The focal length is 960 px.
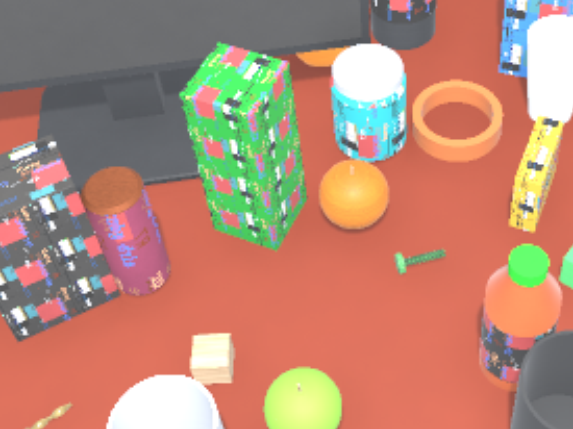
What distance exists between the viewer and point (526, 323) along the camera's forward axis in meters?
0.74

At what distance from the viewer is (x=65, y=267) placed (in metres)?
0.86

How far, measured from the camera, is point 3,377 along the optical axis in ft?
2.92

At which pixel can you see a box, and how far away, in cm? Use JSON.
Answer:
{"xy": [28, 236], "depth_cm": 81.5}

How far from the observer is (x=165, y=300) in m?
0.92

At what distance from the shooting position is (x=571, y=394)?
81.3 centimetres

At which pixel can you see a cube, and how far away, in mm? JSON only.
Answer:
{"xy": [213, 359], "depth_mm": 842}

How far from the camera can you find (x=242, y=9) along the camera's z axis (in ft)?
3.06

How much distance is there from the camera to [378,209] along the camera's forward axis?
0.91 m

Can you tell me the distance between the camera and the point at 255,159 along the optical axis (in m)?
0.83
